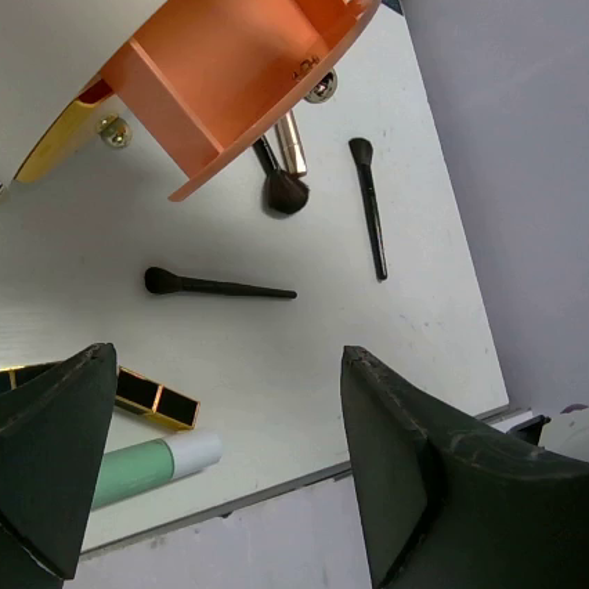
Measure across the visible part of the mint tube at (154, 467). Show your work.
Actual size ≈ 3.3 cm
Endpoints: (145, 443), (161, 487)
Size in pixels = √((161 − 145)² + (487 − 443)²) = 47 px
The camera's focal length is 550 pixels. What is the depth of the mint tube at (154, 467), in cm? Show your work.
Distance from the camera = focal length × actual size ÷ size in pixels = 550 × 3.3 ÷ 47 = 38.6 cm
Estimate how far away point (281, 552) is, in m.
0.457
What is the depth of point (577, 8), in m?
0.781
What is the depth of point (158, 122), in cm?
24.3
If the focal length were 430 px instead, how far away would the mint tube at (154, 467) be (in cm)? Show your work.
Distance from the camera = focal length × actual size ÷ size in pixels = 430 × 3.3 ÷ 47 = 30.2 cm
